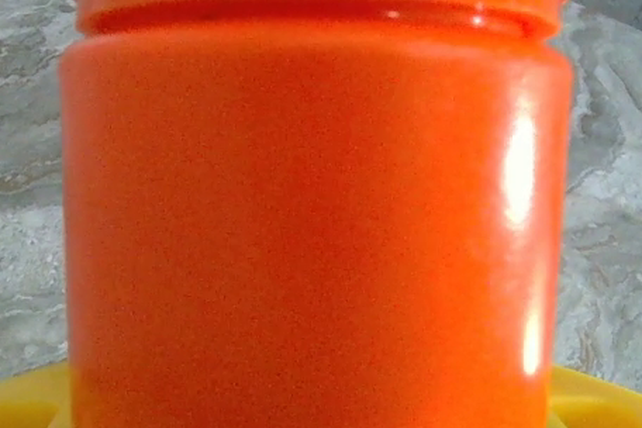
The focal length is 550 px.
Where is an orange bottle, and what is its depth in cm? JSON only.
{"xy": [317, 90], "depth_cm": 4.5}
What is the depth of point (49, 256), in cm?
28.2
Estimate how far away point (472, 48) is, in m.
0.047
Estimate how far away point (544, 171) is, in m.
0.053
